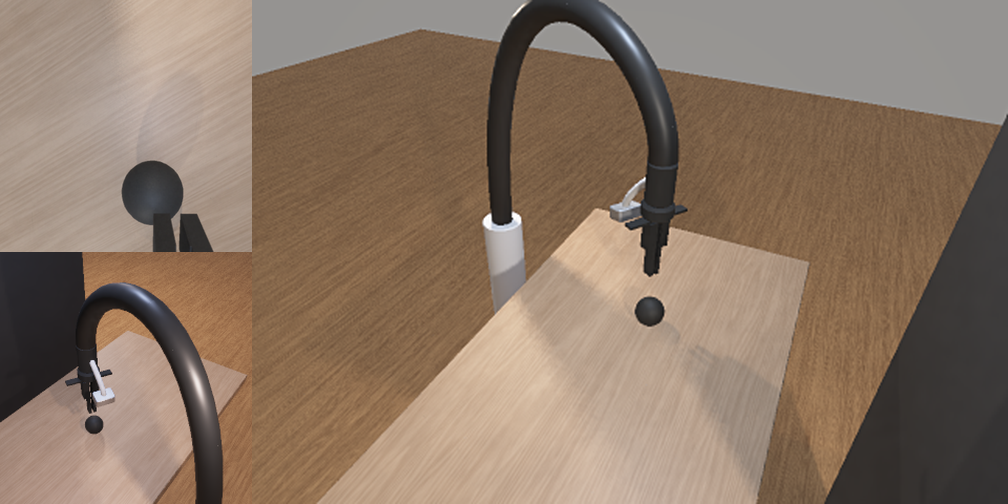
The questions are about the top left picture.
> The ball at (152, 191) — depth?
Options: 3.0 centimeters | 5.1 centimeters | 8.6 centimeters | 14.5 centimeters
14.5 centimeters
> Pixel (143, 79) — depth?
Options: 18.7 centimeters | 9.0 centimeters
18.7 centimeters
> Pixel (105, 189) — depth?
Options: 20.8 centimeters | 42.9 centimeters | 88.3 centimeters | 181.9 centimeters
20.8 centimeters
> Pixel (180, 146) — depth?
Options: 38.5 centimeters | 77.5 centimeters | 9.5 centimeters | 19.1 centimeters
19.1 centimeters
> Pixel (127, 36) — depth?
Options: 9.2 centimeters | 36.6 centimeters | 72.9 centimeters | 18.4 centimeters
18.4 centimeters
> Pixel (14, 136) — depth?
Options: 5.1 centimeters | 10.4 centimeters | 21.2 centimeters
21.2 centimeters
